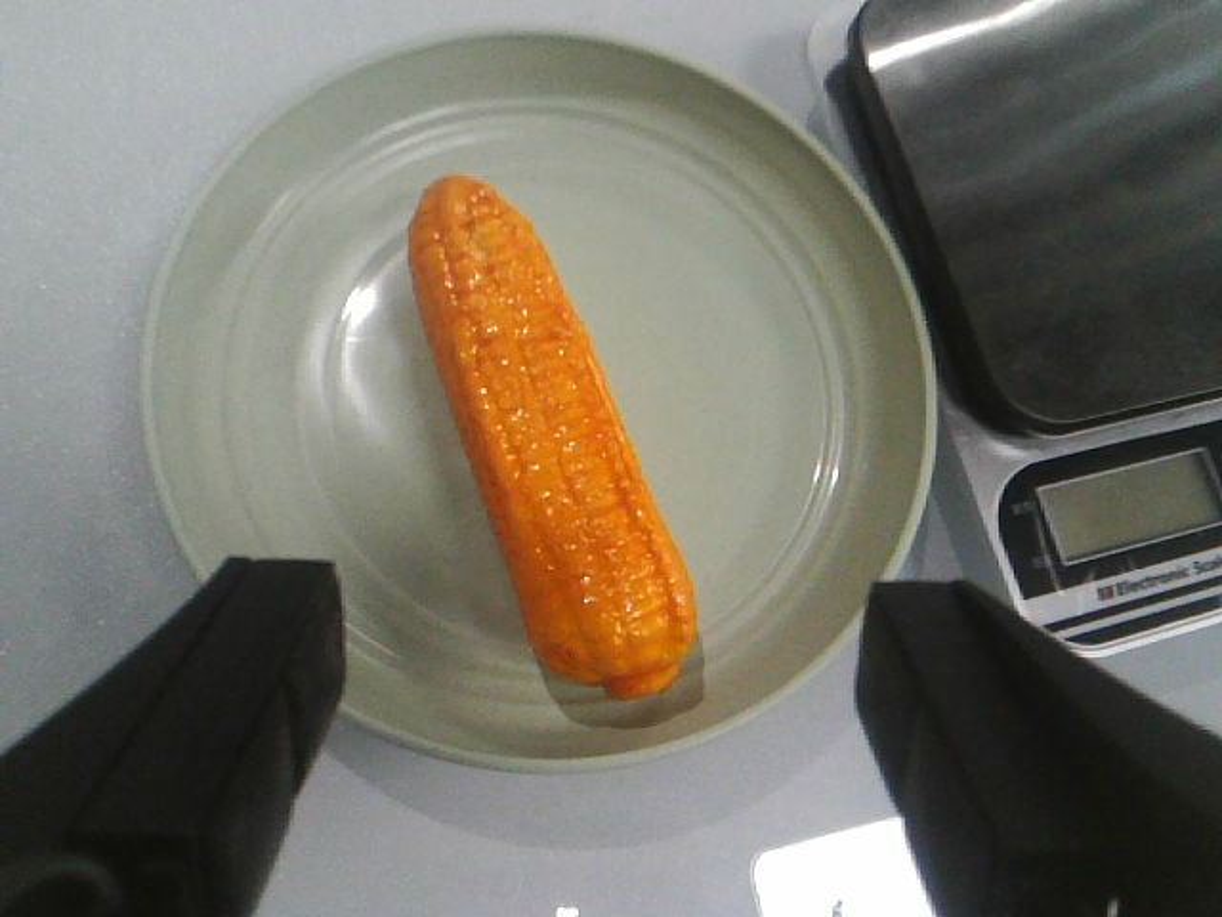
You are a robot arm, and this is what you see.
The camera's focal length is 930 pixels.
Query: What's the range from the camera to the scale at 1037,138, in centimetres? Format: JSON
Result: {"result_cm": 27.1}
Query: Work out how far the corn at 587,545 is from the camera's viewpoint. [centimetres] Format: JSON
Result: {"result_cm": 21.0}
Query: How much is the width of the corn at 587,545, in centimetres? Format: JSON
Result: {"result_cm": 3.7}
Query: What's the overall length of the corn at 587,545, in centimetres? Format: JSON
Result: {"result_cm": 13.4}
